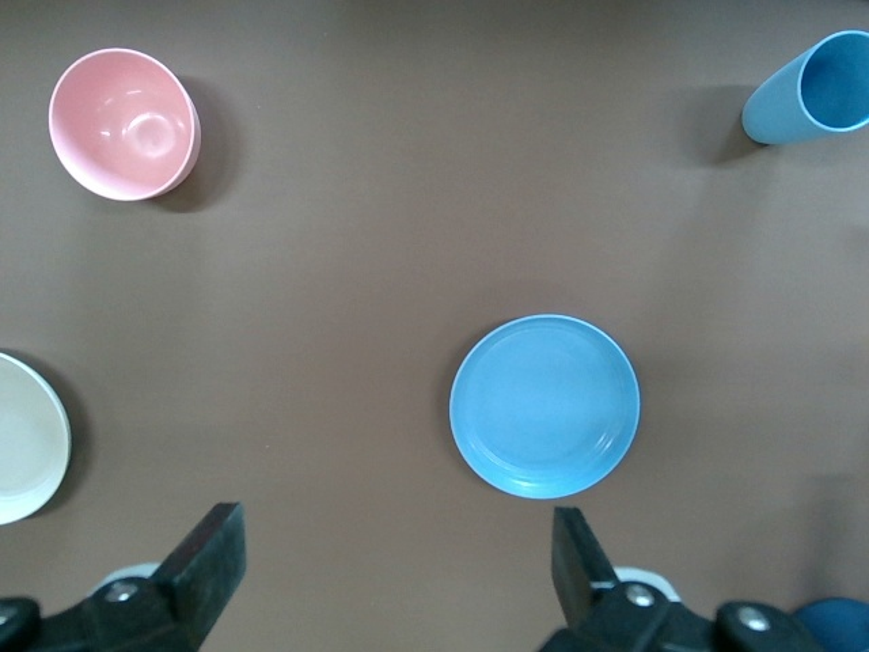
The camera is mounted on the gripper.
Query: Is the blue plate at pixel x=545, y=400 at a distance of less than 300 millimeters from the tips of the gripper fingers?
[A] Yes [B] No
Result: B
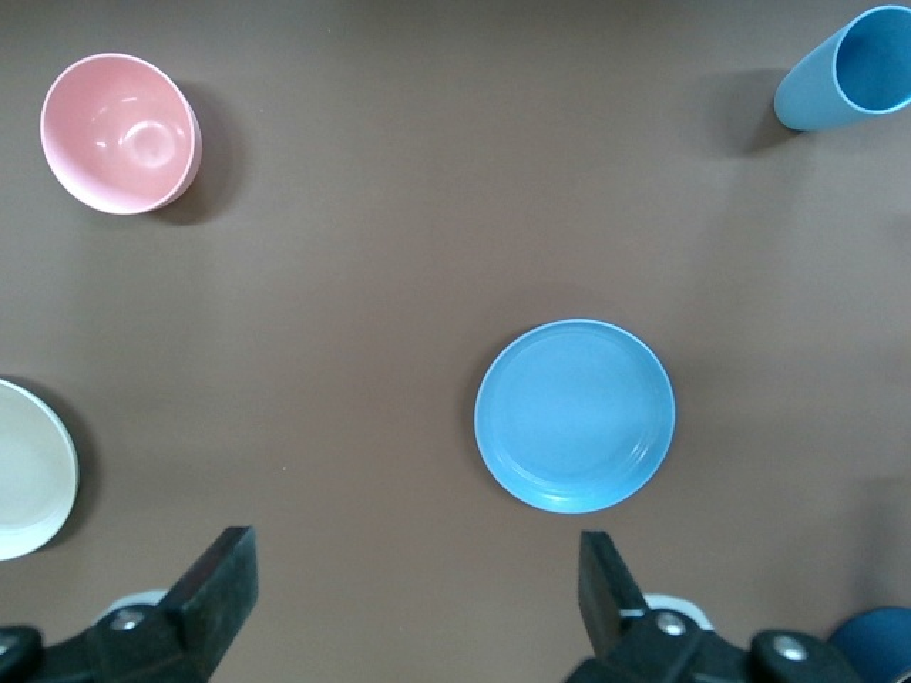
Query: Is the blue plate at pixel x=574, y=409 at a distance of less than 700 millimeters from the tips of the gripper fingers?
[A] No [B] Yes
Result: B
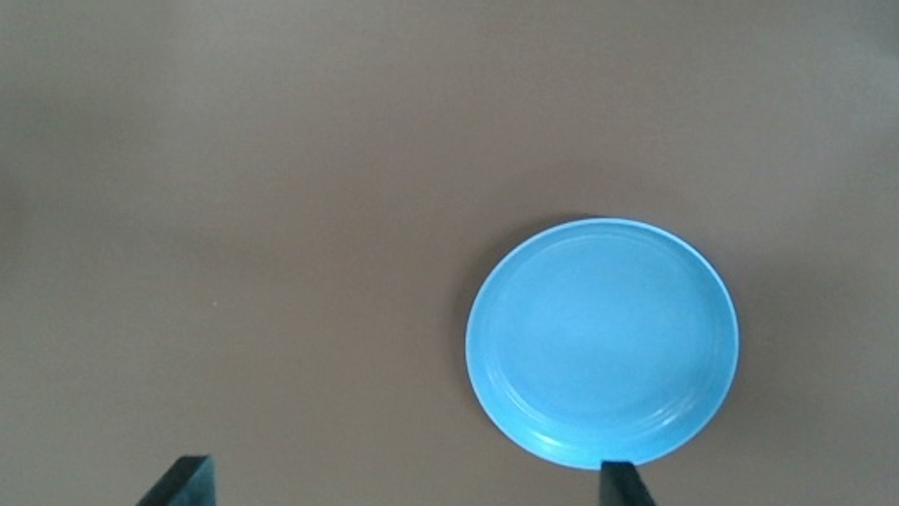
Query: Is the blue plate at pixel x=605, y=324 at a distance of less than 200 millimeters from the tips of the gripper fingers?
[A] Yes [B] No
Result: B
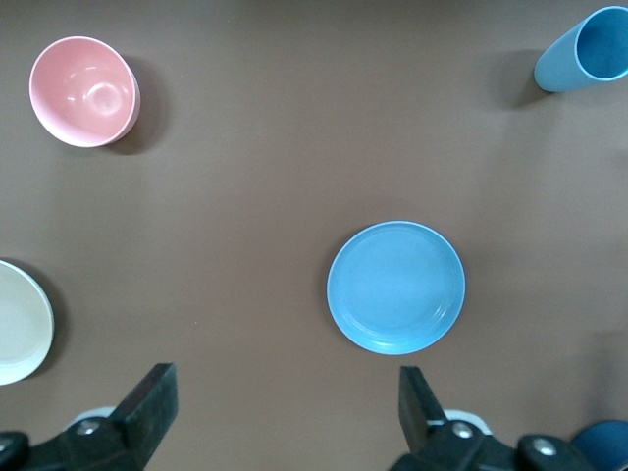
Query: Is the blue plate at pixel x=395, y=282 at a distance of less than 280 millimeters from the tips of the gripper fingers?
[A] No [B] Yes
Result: A
